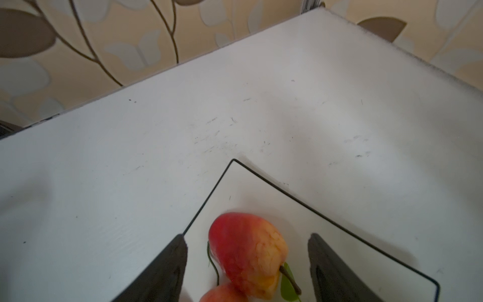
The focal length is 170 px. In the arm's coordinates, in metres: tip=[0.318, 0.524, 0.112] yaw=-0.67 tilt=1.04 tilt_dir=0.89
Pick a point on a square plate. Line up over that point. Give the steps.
Square plate: pixel (264, 198)
Going straight down, the gripper lands at: (243, 250)
Error right in the picture ≈ 0.024 m
Error up in the picture ≈ 0.051 m
Picture right, in the arm's axes = (cos(yaw), sin(yaw)) = (cos(-0.67), sin(-0.67)) = (0.784, -0.621)
Picture up, in the arm's axes = (-sin(yaw), cos(yaw)) = (0.621, 0.784)
Move = error right × picture right + error up × picture up = 0.024 × (0.784, -0.621) + 0.051 × (0.621, 0.784) = (0.050, 0.025) m
New position = tip + move = (0.318, 0.524) + (0.050, 0.025) = (0.368, 0.549) m
Length of the move = √(0.050² + 0.025²) = 0.056 m
Already lined up (within 0.02 m)? 0.056 ≥ 0.02, so no
